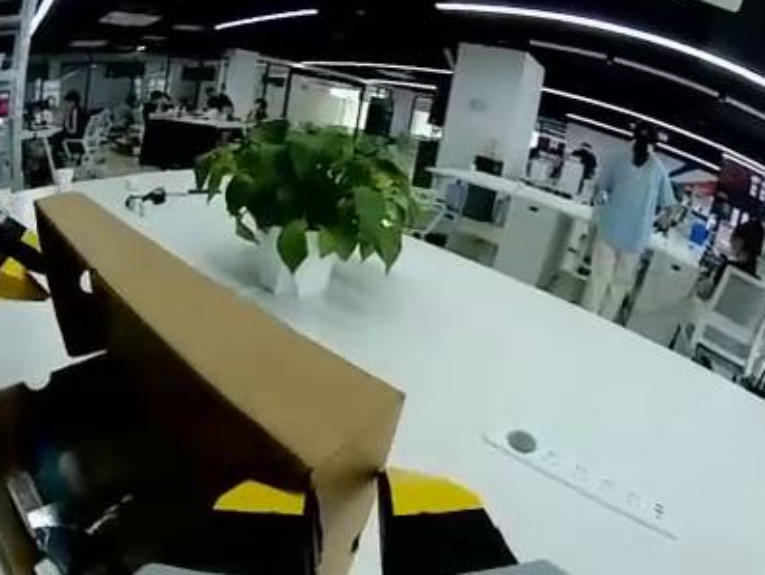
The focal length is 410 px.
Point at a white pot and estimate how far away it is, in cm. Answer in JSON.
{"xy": [313, 274], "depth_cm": 70.3}
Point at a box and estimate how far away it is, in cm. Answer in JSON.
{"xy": [145, 425], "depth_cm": 30.3}
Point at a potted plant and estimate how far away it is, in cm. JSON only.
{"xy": [316, 197], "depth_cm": 59.1}
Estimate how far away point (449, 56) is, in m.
5.247
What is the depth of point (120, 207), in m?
1.063
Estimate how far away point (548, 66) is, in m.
4.989
